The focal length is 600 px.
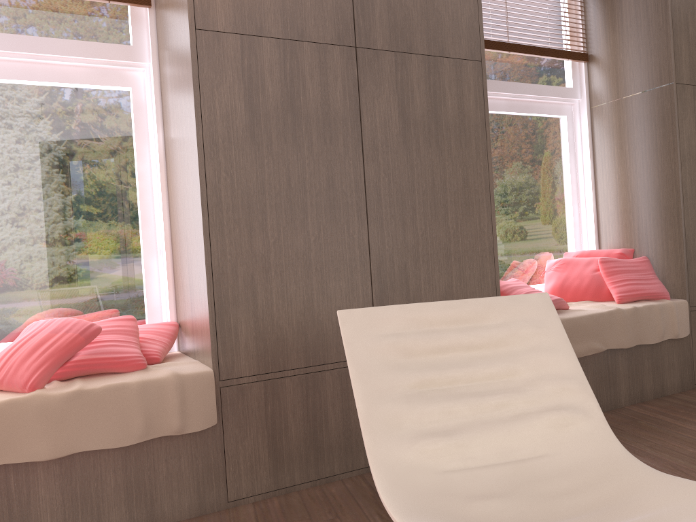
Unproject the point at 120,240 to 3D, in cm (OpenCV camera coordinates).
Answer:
(-105, -9, 279)

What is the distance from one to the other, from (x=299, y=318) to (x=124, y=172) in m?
1.13

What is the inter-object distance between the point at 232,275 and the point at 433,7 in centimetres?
154

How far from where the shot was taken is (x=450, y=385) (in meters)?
1.73

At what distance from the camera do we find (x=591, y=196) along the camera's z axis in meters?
4.05

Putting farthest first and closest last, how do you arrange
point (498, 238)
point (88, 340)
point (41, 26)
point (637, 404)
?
point (498, 238) > point (637, 404) > point (41, 26) > point (88, 340)

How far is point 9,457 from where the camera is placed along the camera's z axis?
1919mm

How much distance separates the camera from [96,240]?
8.99ft

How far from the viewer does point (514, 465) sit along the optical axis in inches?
62.8

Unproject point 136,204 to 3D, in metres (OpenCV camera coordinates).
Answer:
(-0.99, -0.26, 2.82)

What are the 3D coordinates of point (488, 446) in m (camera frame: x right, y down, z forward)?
(0.38, 0.50, 1.62)

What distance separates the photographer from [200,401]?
7.22ft

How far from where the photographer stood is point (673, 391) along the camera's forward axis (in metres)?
3.46

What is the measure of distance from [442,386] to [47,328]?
1476 mm

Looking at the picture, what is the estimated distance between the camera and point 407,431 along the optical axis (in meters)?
1.59

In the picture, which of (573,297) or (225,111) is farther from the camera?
(573,297)

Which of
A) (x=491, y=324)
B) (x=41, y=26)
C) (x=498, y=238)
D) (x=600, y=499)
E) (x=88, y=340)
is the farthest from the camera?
(x=498, y=238)

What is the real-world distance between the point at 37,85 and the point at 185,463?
5.74 ft

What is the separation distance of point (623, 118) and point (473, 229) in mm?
1718

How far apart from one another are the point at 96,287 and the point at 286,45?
1.37 metres

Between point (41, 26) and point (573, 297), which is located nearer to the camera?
point (41, 26)

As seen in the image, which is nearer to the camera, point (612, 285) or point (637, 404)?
point (637, 404)

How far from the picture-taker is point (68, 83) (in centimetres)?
268
